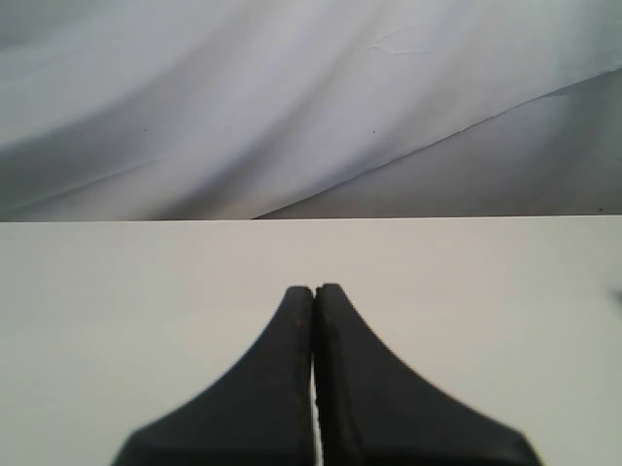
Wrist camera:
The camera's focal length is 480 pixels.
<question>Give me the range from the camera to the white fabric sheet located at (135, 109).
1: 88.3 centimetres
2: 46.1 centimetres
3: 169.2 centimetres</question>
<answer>1</answer>
